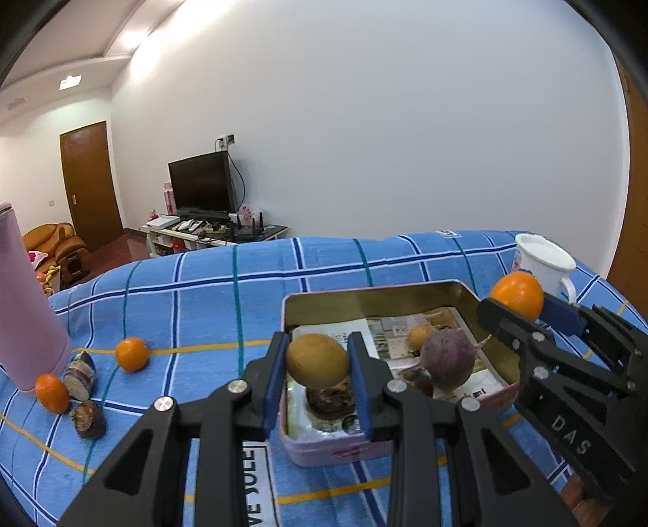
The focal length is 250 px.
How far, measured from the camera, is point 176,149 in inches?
72.21

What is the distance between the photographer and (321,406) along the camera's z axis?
0.541ft

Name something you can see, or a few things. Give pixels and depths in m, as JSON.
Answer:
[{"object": "yellow fruit", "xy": [318, 360], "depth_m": 0.101}, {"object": "tin", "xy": [439, 296], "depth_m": 0.266}]

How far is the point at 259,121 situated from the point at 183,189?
2.927 ft

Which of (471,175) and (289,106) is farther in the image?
(289,106)

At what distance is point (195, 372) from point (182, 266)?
14.1 centimetres

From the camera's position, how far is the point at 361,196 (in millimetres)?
1287

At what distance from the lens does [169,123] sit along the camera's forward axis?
68.46 inches

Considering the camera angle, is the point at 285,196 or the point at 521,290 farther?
the point at 285,196

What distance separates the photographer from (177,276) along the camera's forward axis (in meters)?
0.277

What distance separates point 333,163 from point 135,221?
3329 mm

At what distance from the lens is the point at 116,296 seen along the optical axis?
0.253 metres

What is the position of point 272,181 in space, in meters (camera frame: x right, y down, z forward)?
(-0.291, -0.627, 1.512)

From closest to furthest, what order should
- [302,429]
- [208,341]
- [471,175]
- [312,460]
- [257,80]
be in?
[312,460] < [302,429] < [208,341] < [471,175] < [257,80]

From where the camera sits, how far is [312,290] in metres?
0.286

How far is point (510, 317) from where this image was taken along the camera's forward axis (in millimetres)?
100

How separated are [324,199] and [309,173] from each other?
0.590 ft

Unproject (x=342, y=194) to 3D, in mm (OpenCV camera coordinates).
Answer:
(141, -464, 1337)
